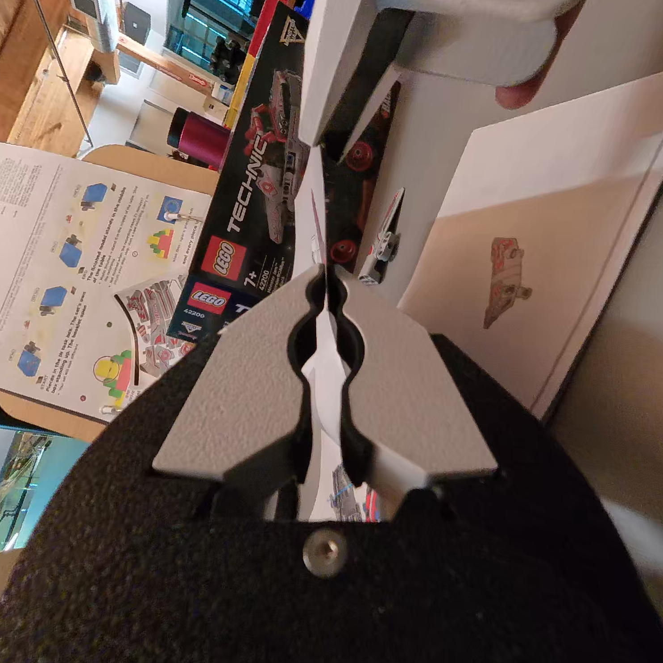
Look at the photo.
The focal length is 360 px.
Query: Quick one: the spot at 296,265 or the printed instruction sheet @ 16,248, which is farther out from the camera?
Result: printed instruction sheet @ 16,248
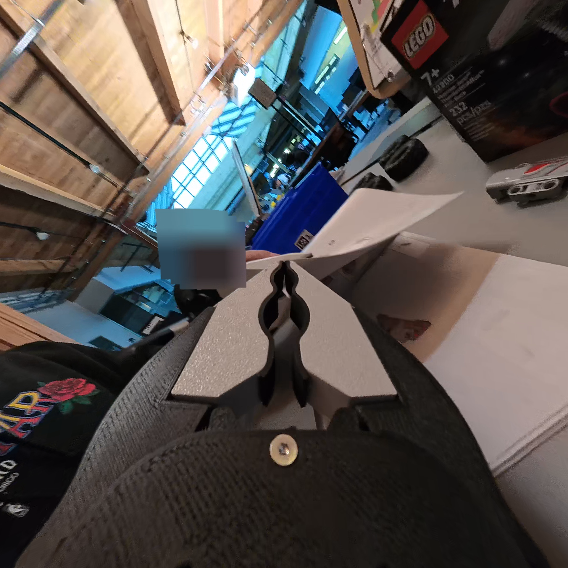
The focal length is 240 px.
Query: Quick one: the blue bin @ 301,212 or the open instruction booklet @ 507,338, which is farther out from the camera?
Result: blue bin
